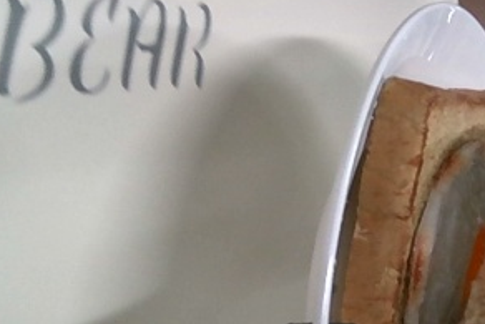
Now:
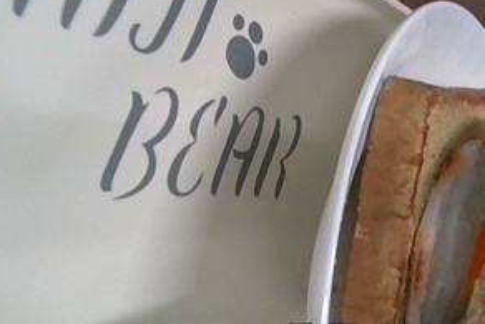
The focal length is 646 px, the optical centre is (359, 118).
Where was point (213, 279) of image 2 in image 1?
[147, 171]
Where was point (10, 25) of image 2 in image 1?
out of view
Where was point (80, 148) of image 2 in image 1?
out of view
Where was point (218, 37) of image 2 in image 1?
out of view
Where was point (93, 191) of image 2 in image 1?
out of view
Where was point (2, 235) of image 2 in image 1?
out of view
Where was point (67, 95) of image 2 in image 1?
out of view
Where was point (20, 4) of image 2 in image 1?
out of view
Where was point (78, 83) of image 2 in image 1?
out of view
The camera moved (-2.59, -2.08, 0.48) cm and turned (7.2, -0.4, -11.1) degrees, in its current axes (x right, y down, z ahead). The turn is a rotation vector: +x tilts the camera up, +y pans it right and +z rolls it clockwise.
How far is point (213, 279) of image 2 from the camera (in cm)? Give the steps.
Same point in image 1: (147, 171)
Lens distortion: small
With the camera's turn undone = (147, 171) rotated by (-7.2, 0.4, 11.1) degrees = (135, 211)
Parallax in x = 135 - 213 = -78 px
Pixels from centre = 135 - 359 = -224 px
Depth = (focal length * move right - pixels from centre * move ahead) / parallax = (646 * (-2.59) - (-224) * 0.48) / (-78) = (-1673.14 - (-107.52)) / (-78) = -1565.62 / (-78) = 20.1 cm
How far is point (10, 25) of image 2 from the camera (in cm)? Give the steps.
Same point in image 1: out of view, so can't triangulate
Estimated depth ≈ 13.3 cm
